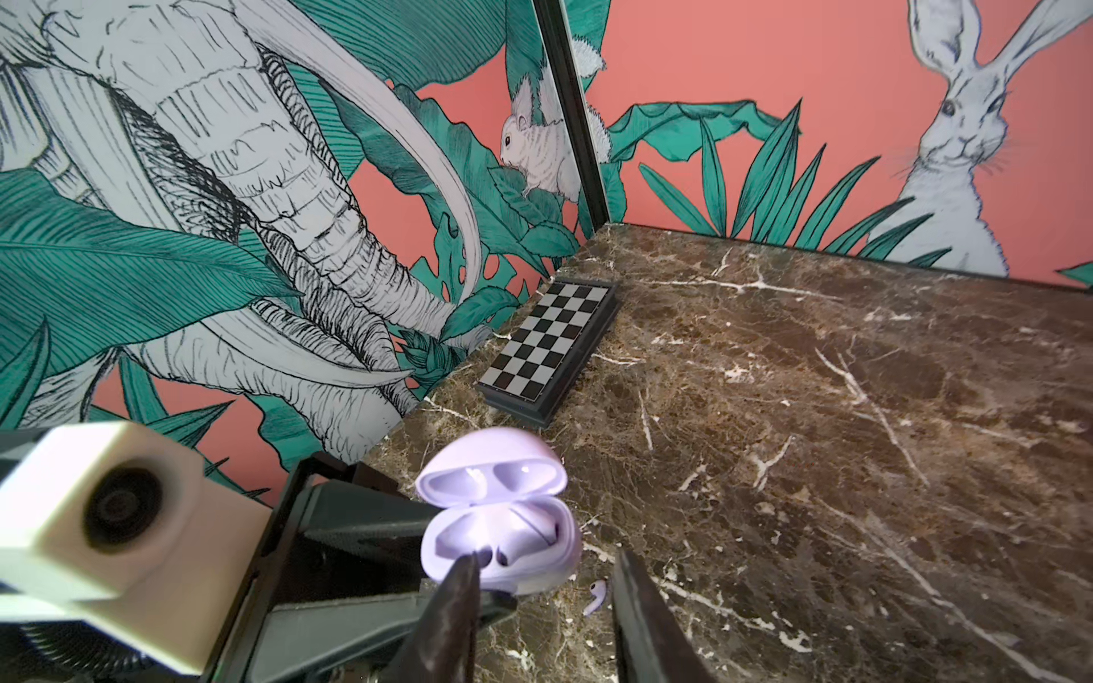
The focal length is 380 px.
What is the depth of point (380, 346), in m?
0.63
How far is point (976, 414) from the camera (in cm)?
36.4
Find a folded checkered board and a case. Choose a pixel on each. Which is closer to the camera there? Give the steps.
Folded checkered board: pixel (547, 343), depth ≈ 58.2 cm
Case: pixel (502, 519), depth ≈ 11.5 cm
Comparison: 11.5 < 58.2
Closer to the camera: case
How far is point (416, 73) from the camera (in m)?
0.54
